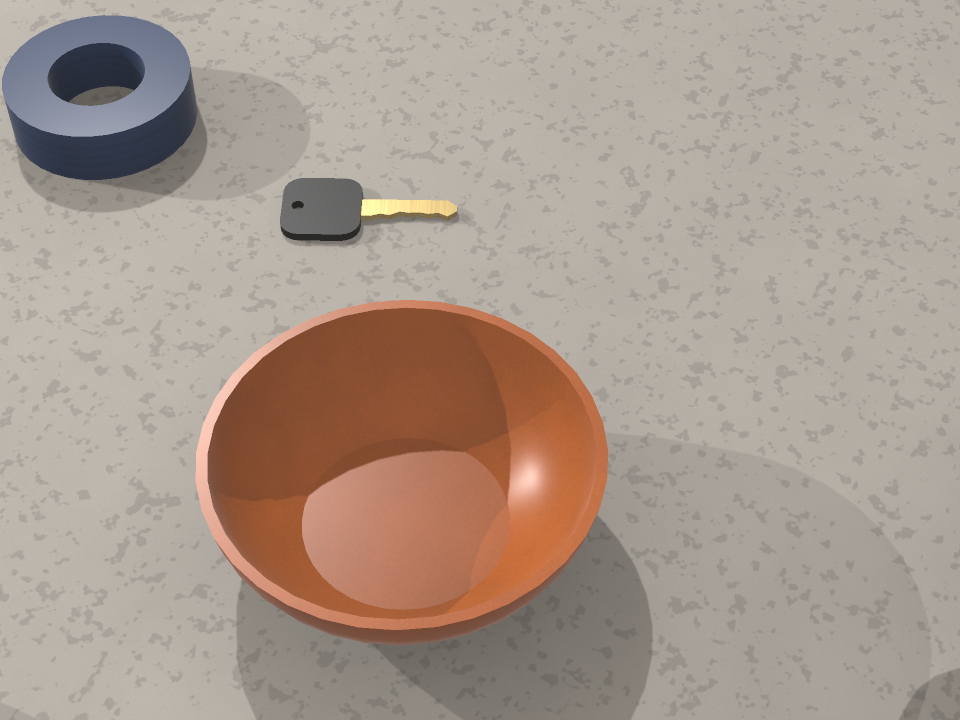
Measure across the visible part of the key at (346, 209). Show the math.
Real span: about 5.6 cm
Edges: (281, 209), (456, 209)
Span in pixels = 456 - 281 = 175 px
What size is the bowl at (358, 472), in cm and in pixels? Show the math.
Real span: about 10.5 cm
Edges: (196, 472), (606, 472)
Span in pixels = 606 - 196 = 410 px
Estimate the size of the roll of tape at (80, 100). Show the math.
Real span: about 6.0 cm
Edges: (9, 115), (192, 79)
Span in pixels = sqrt((192 - 9)^2 + (115 - 79)^2) = 187 px
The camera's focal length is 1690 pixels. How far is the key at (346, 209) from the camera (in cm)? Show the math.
Distance from the camera = focal length * real span / span in pixels = 1690 * 5.6 / 175 = 54.1 cm
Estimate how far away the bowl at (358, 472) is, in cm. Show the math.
Distance from the camera = focal length * real span / span in pixels = 1690 * 10.5 / 410 = 43.3 cm
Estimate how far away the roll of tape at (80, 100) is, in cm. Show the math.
Distance from the camera = focal length * real span / span in pixels = 1690 * 6.0 / 187 = 54.2 cm
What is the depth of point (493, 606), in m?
0.408
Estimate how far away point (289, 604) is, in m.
0.408
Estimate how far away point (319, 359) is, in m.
0.473
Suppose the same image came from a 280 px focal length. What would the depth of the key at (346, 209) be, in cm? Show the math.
Distance from the camera = focal length * real span / span in pixels = 280 * 5.6 / 175 = 9.0 cm
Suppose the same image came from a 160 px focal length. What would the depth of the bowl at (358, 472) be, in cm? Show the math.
Distance from the camera = focal length * real span / span in pixels = 160 * 10.5 / 410 = 4.1 cm
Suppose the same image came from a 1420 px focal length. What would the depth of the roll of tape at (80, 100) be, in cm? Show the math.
Distance from the camera = focal length * real span / span in pixels = 1420 * 6.0 / 187 = 45.6 cm
